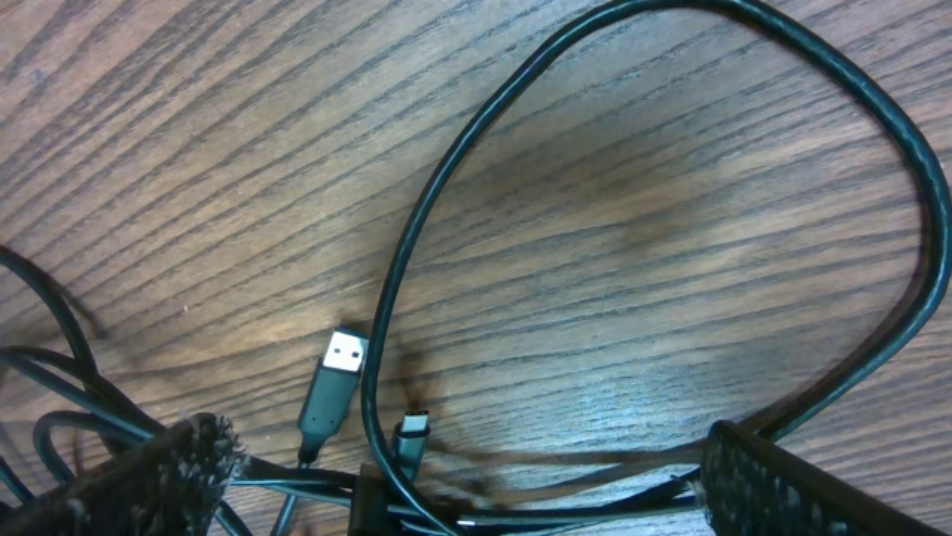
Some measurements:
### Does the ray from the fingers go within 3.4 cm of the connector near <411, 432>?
Nope.

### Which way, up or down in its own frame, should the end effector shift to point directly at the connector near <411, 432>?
It's down.

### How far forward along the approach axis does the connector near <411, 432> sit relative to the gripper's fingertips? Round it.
Looks like 0.05 m.

